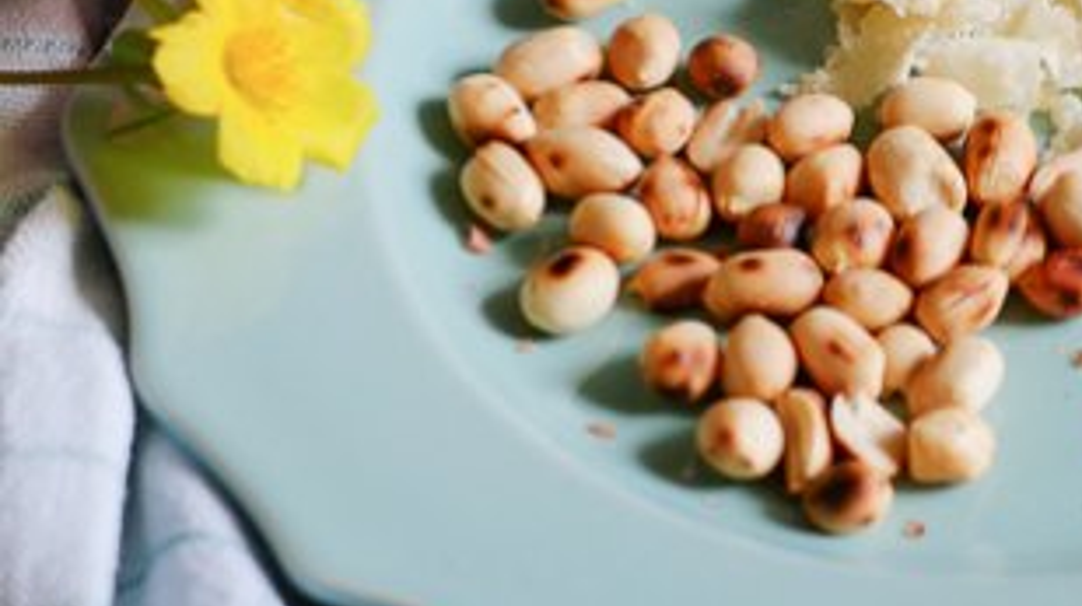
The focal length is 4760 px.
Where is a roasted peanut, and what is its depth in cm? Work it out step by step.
Location: (803, 436)
Edge pixels: (800, 492), (807, 390)
Apparent size = √((807 − 800)² + (492 − 390)²) = 102 px
Real size ≈ 1.2 cm
Depth = focal length × real size / apparent size = 4760 × 1.2 / 102 = 56.0 cm
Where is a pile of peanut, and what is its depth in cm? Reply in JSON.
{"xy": [786, 236], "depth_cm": 57.5}
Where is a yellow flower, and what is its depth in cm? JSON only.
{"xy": [267, 57], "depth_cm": 56.8}
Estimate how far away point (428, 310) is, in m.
0.57
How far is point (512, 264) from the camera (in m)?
0.58
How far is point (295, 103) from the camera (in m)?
0.57
